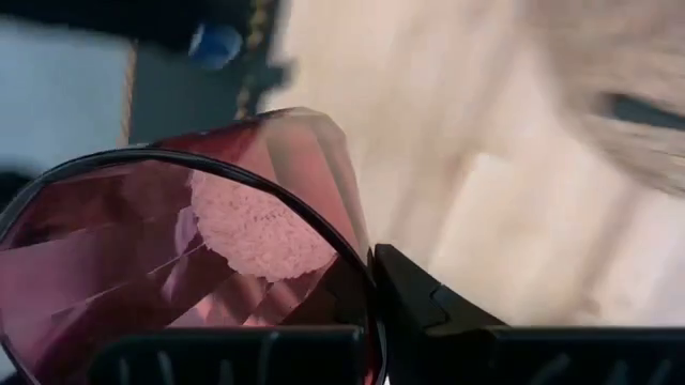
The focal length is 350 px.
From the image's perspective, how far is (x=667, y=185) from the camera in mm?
273

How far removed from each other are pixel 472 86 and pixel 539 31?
0.061 meters

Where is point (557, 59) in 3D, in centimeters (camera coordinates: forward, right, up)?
(26.5, 16.9, 10.5)

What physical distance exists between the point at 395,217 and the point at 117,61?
1.005 ft

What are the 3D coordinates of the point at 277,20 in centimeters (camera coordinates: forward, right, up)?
(29.6, -5.2, 15.0)

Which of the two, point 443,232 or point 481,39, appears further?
point 443,232

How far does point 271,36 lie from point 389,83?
0.110 meters

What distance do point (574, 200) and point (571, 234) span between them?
3.1 centimetres

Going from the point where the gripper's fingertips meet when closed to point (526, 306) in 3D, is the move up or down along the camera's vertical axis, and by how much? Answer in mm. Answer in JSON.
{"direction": "down", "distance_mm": 86}

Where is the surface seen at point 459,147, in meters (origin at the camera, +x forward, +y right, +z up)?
(0.296, 0.104, 0.041)

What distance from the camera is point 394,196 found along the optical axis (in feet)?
1.040

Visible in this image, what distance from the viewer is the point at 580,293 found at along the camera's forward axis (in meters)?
0.310

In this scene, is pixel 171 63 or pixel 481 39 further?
pixel 171 63

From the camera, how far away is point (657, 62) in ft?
0.815

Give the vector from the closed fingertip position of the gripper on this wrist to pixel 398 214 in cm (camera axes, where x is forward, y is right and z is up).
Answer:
(21.2, 4.5, 0.1)

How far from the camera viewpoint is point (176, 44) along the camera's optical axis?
0.317 m

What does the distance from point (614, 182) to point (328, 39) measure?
0.266 meters

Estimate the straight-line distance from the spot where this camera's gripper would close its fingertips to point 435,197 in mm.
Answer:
216

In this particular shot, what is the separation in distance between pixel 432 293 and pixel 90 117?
406 millimetres

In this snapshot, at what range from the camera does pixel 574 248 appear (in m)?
0.301

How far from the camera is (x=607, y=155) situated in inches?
10.85

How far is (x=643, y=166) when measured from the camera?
0.271 meters

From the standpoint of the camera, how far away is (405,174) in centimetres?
31.1

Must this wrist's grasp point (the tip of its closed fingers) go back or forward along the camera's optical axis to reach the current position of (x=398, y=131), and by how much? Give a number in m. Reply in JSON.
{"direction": "forward", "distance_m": 0.193}
